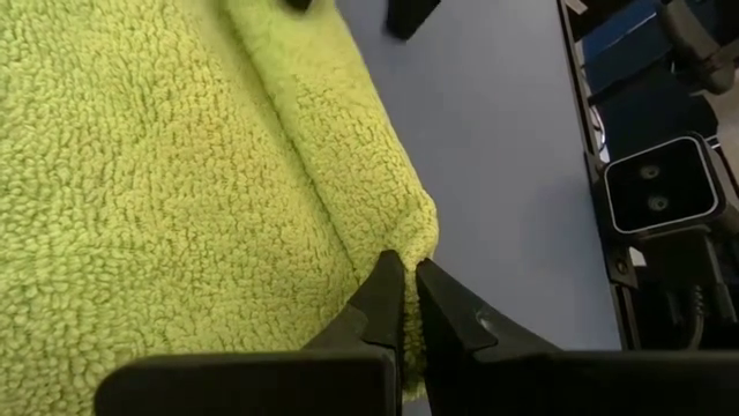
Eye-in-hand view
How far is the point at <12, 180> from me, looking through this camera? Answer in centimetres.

8.2 cm

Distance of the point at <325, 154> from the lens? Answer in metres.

0.115 m

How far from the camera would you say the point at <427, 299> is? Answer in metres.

0.081 m

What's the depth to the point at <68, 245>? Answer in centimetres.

8.4 cm

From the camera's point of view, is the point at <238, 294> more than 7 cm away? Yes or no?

yes

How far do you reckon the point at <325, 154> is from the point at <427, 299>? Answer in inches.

2.2 in

